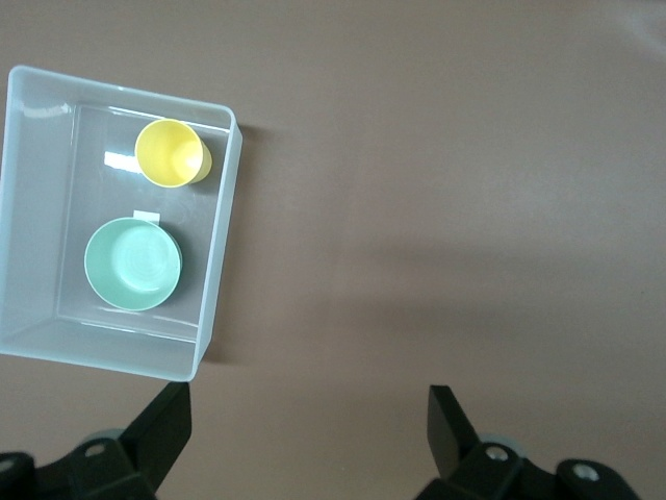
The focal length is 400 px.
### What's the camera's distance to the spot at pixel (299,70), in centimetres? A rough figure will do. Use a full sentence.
The spot at pixel (299,70) lies at roughly 53 cm from the camera.

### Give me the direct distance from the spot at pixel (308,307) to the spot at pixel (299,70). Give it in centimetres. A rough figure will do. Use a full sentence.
The real-world distance between the spot at pixel (308,307) and the spot at pixel (299,70) is approximately 32 cm.

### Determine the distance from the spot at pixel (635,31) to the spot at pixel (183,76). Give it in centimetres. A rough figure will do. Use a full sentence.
From the spot at pixel (635,31) to the spot at pixel (183,76) it is 61 cm.

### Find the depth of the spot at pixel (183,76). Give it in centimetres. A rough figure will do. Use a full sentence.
The spot at pixel (183,76) is at a depth of 53 cm.

